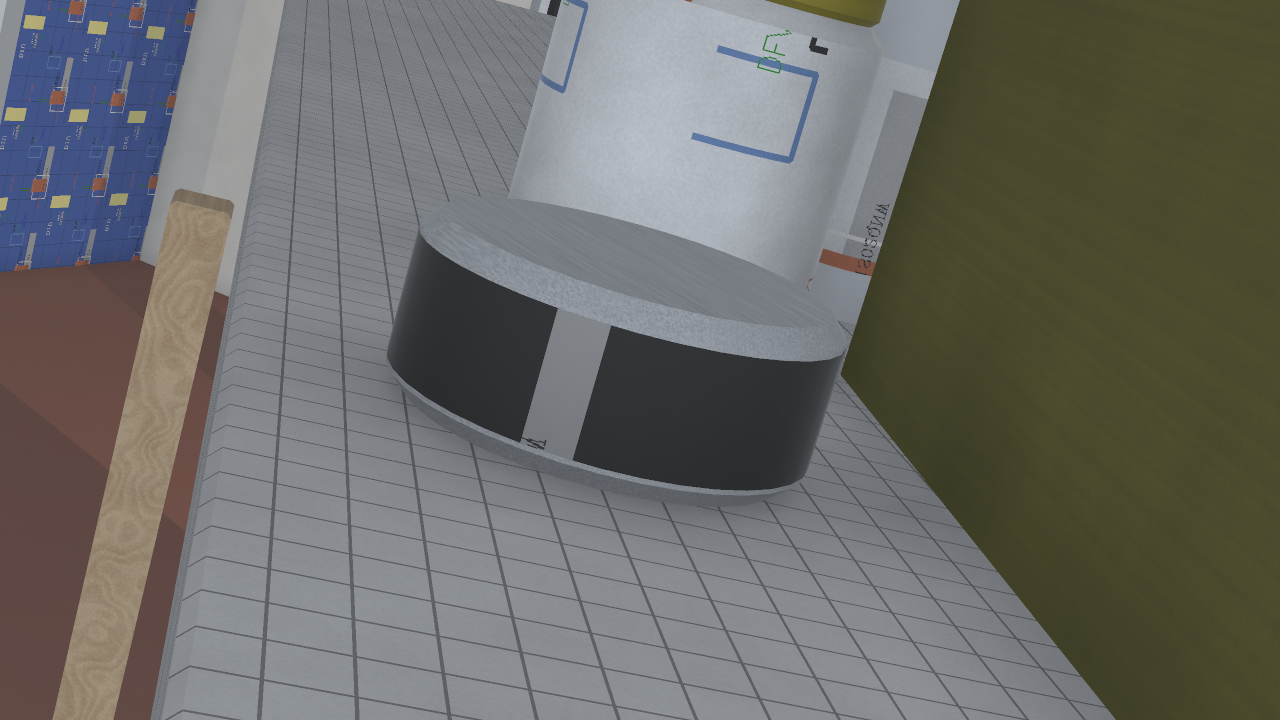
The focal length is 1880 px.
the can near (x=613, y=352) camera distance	323 mm
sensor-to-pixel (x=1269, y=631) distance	257 mm
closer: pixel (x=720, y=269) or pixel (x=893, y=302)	pixel (x=720, y=269)
